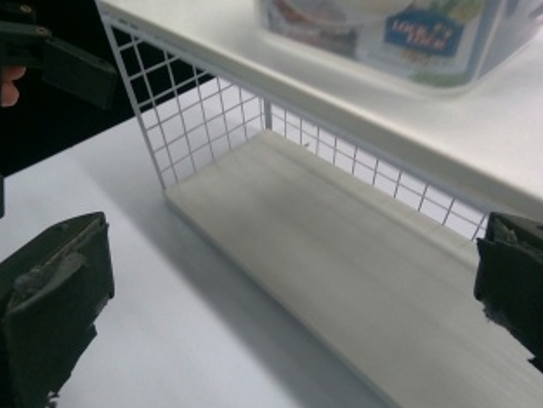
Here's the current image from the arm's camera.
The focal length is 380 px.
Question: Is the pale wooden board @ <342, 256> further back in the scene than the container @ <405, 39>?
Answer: yes

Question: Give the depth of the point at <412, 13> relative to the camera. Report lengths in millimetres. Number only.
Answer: 128

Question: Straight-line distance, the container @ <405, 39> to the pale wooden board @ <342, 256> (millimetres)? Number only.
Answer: 215

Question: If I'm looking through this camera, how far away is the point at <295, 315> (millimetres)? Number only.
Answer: 293

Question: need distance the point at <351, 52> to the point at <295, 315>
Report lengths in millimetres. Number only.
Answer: 203

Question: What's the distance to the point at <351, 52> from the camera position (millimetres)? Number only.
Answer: 156

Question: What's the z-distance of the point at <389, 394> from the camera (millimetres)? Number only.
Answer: 247

